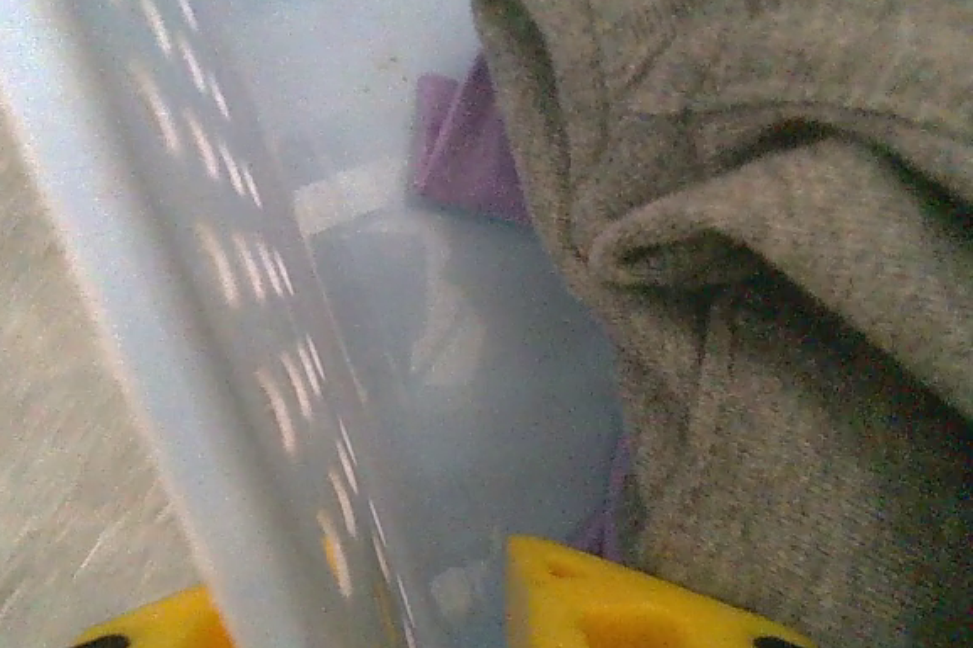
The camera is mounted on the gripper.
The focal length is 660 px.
What sign is the basket near (199, 342)'s horizontal offset from centre if leftward counts as positive, positive or negative?
=> positive
To get the basket near (199, 342) more centred, should the arm rotate the camera a bit left?
=> yes
